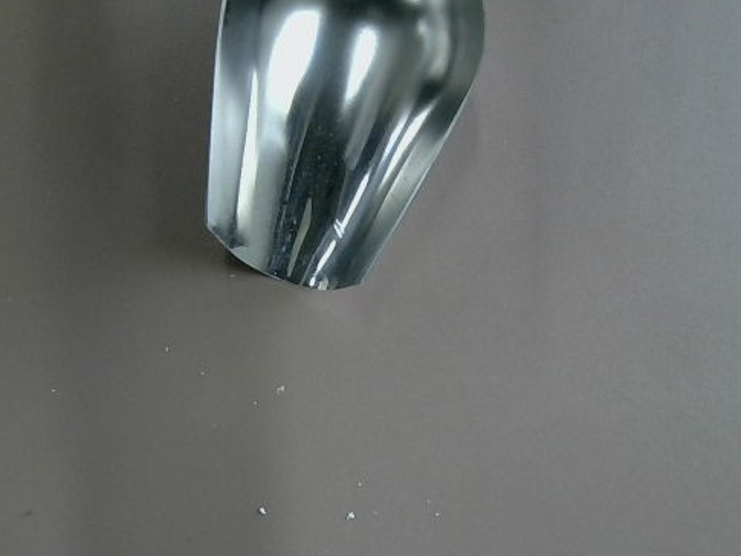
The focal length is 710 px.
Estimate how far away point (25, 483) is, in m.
0.32
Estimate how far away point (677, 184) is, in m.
0.30
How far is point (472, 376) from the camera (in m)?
0.31
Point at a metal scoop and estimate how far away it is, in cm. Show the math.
Position in the image: (344, 75)
Endpoints: (213, 119), (447, 134)
Size in pixels = sqrt((447 - 213)^2 + (134 - 119)^2) = 234 px
Physical size: about 9.0 cm
Depth = focal length * physical size / size in pixels = 710 * 9.0 / 234 = 27.3 cm
